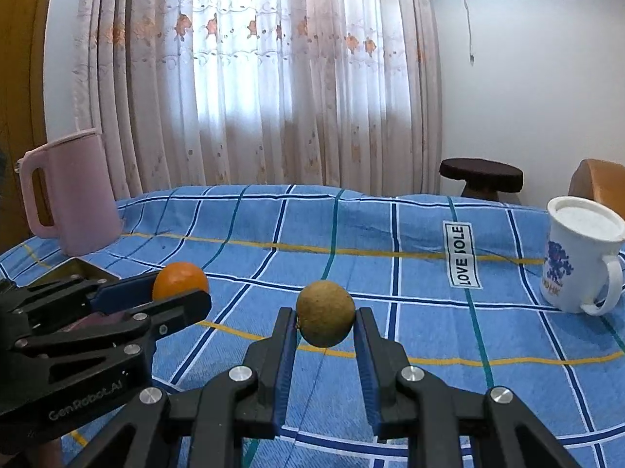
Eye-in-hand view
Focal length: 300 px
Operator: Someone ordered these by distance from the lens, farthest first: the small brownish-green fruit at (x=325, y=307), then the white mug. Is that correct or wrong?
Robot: wrong
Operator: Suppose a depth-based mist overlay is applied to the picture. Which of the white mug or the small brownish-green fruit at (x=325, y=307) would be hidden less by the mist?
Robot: the small brownish-green fruit
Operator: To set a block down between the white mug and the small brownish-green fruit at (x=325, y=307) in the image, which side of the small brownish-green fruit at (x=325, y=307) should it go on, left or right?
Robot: right
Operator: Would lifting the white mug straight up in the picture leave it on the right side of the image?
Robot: yes
